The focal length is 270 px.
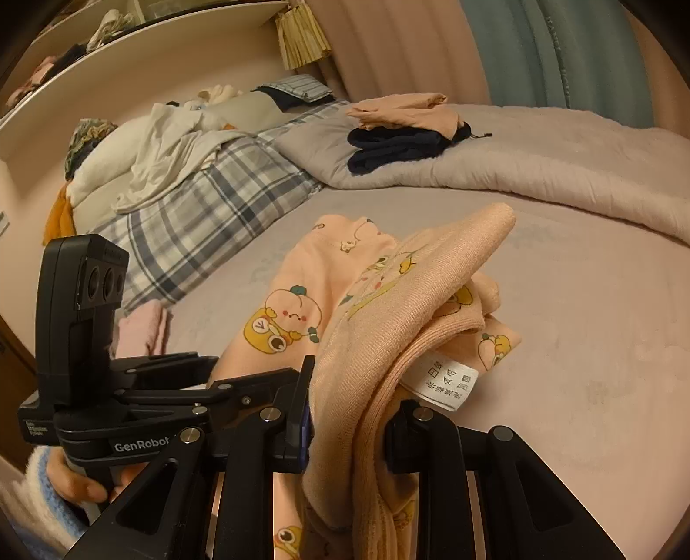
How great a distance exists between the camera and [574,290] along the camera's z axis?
24.1 cm

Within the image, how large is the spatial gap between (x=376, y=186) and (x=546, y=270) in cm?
49.7

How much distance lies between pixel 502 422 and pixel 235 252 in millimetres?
679

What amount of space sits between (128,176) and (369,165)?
75.3 cm

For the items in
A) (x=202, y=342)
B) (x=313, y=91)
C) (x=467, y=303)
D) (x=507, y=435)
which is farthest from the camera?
(x=313, y=91)

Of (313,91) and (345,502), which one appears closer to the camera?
(345,502)

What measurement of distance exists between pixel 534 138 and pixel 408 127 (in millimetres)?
365

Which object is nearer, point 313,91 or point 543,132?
point 543,132

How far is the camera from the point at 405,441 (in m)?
0.067

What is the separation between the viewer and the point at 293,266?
17.9cm

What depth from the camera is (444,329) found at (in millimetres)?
78

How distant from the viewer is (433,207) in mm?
519

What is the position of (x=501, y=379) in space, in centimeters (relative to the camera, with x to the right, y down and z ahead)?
(14.9, 9.1, 21.2)

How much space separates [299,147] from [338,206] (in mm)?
271

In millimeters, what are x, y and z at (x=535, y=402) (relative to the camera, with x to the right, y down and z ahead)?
(171, 106, 178)

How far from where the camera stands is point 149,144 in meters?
0.640

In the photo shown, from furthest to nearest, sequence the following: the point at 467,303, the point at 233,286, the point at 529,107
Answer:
the point at 529,107
the point at 233,286
the point at 467,303

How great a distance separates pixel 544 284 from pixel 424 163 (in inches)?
16.66

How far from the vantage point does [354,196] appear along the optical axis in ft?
2.290

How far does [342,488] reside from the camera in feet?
0.217

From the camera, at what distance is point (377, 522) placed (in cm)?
6.2

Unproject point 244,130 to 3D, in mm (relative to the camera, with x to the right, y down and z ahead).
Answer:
(-383, -584, 876)

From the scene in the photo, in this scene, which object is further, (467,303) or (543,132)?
(543,132)
